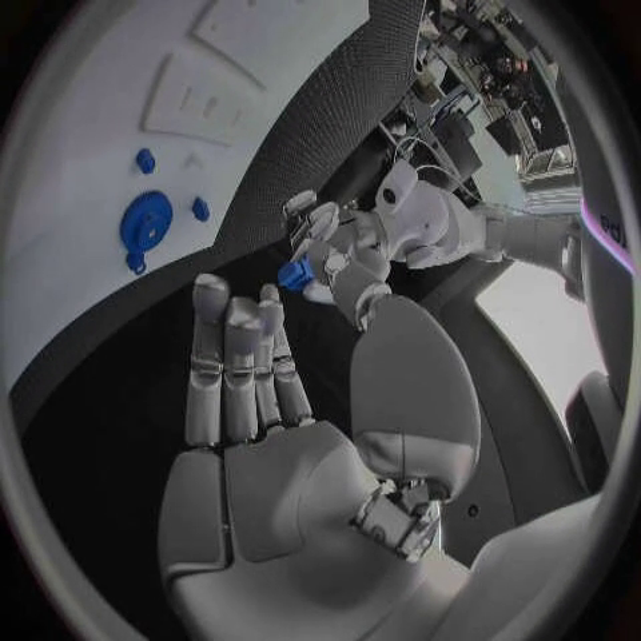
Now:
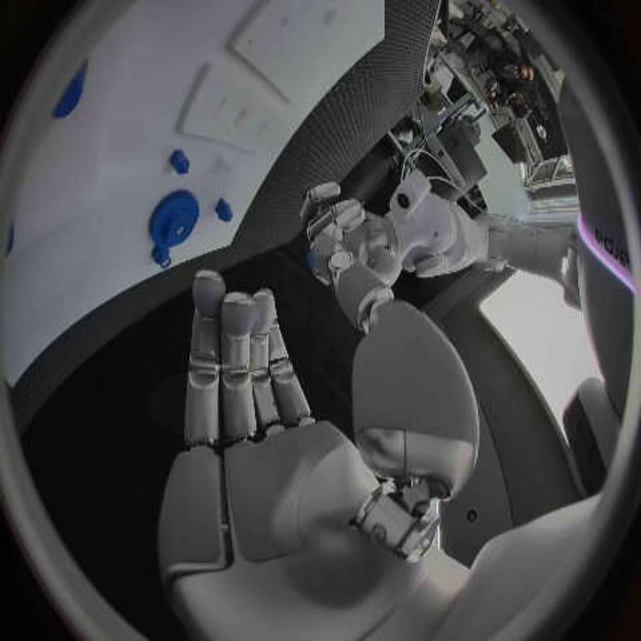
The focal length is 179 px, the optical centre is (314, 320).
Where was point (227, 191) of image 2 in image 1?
[203, 189]
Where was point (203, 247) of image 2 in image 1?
[181, 250]
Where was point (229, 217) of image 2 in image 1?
[206, 216]
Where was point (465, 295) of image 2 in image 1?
[462, 288]
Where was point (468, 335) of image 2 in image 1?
[465, 329]
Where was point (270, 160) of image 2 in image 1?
[249, 153]
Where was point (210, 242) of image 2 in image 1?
[188, 244]
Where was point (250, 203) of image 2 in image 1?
[231, 200]
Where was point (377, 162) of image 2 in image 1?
[369, 155]
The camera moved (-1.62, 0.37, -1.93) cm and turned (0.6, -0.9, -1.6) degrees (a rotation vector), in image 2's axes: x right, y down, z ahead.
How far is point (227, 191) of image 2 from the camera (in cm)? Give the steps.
In image 1: (203, 189)
Lens distortion: too large to triangulate
Depth by eye ~ 20.0 cm
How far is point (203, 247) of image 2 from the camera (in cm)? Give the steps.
In image 1: (181, 250)
Lens distortion: too large to triangulate
Depth by eye ~ 24.7 cm
